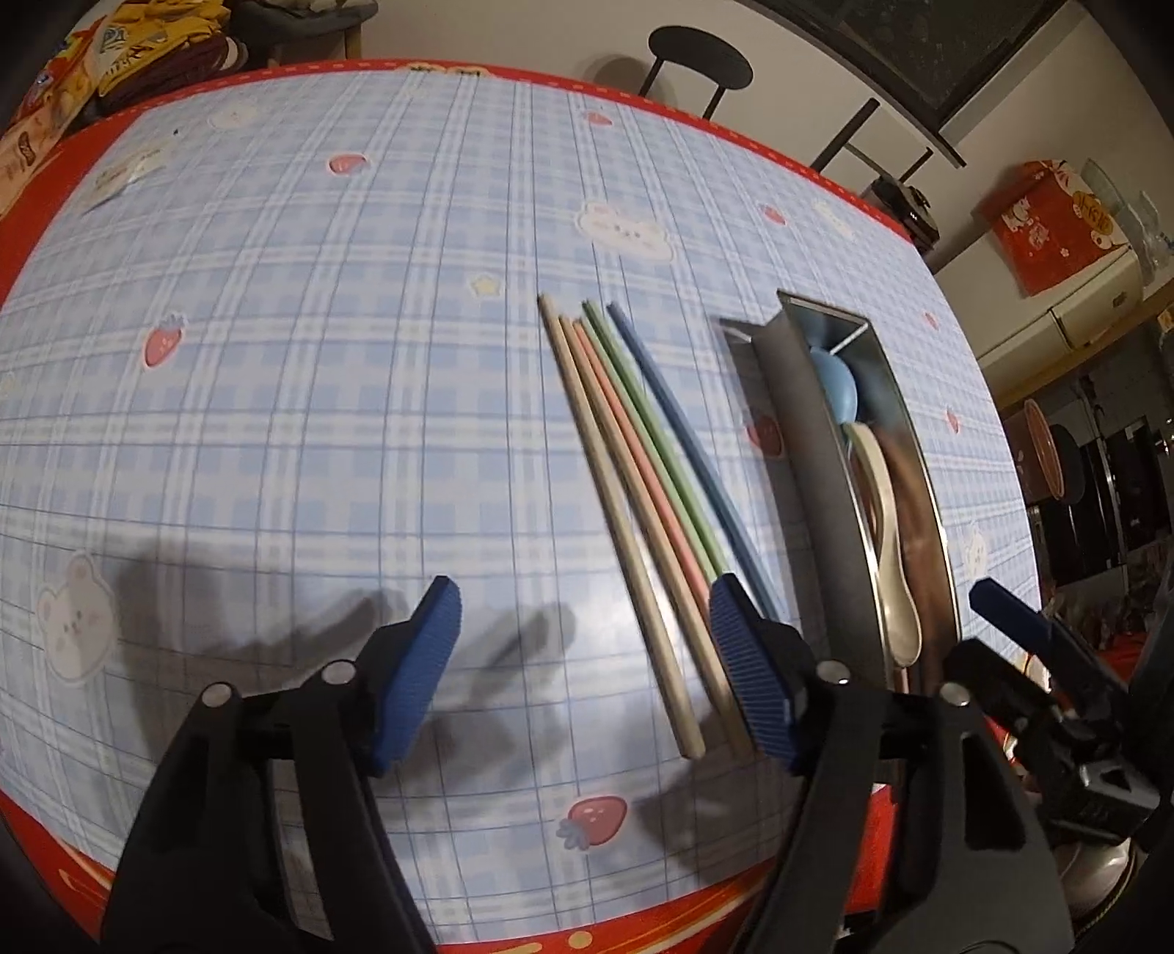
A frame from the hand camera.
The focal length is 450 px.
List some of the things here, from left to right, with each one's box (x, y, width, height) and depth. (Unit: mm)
- wooden chopstick: [539, 295, 166, 464]; 169 mm
- green chopstick: [583, 301, 145, 282]; 200 mm
- blue chopstick: [607, 302, 177, 320]; 201 mm
- beige spoon: [844, 423, 78, 246]; 199 mm

